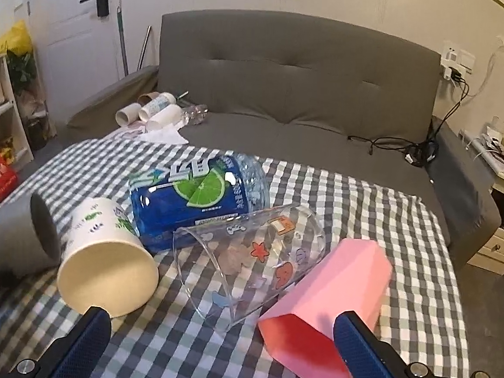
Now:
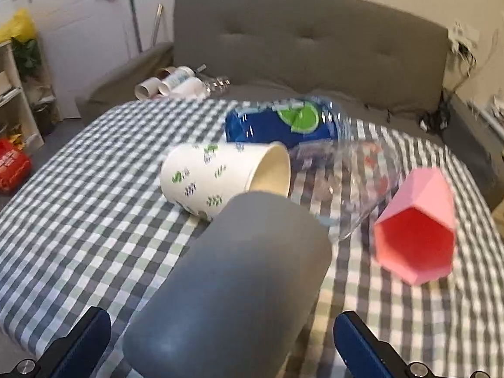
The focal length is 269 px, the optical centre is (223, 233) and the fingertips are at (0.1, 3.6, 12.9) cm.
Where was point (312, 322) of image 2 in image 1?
out of view
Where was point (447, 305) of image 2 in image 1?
out of view
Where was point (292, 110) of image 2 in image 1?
[192, 180]
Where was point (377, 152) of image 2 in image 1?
[292, 228]
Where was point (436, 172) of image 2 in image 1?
[373, 243]
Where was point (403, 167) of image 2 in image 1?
[346, 227]
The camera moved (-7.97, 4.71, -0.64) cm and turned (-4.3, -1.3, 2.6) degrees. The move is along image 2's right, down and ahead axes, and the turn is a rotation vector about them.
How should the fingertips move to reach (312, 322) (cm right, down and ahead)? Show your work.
Match in image 1: out of view, so can't triangulate
Depth: about 15.7 cm
Right of the camera: about 5.6 cm
Down from the camera: about 5.7 cm
From the fingertips = (right, down, depth) - fingertips = (5.6, 5.7, 15.7) - (0.1, 3.6, 12.9) = (5.5, 2.1, 2.8) cm
Between the fingers? no
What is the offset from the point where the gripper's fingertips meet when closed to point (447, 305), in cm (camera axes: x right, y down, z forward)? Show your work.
Match in image 1: out of view, so can't triangulate
Depth: about 14.8 cm
Right of the camera: about 17.3 cm
Down from the camera: about 5.6 cm
From the fingertips = (right, down, depth) - fingertips = (17.3, 5.6, 14.8) - (0.1, 3.6, 12.9) = (17.2, 2.0, 1.9) cm
Between the fingers? no
